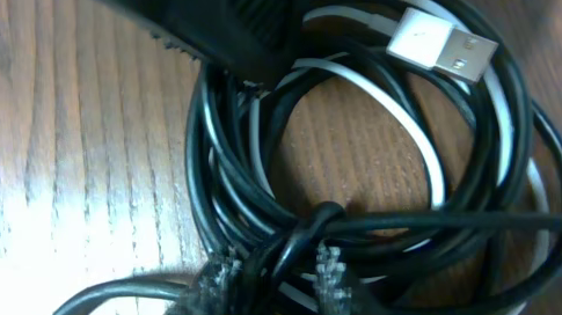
Estimate the white USB plug at column 430, row 43's real width, not how big it looks in the image. 1.3 centimetres
How much distance separates the camera from the white USB plug at column 430, row 43? 10.2 centimetres
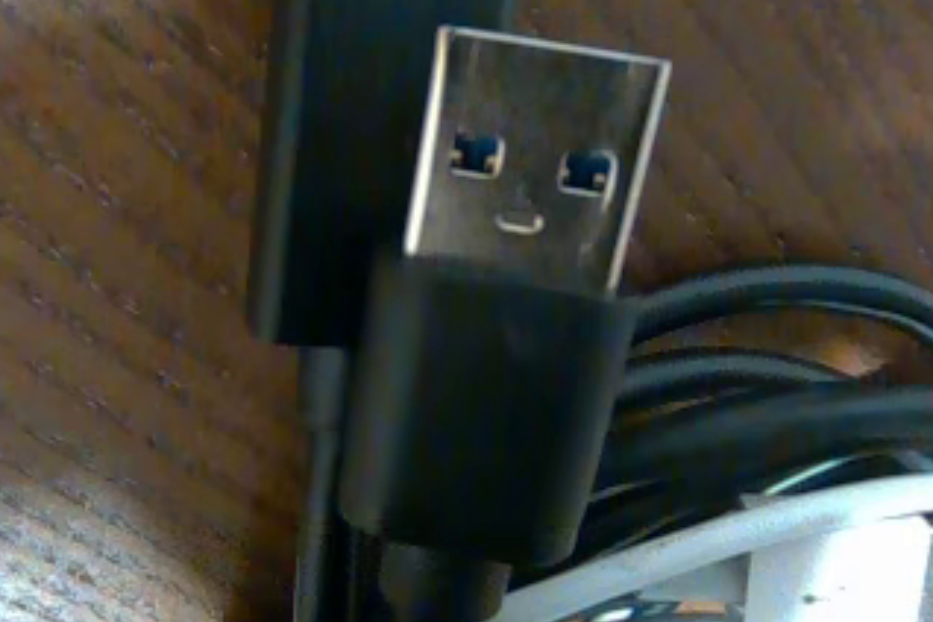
Estimate the silver USB plug at column 541, row 104's real width, not how big it looks in the image. 1.3 centimetres
How much distance separates the camera from the silver USB plug at column 541, row 104? 5.3 centimetres
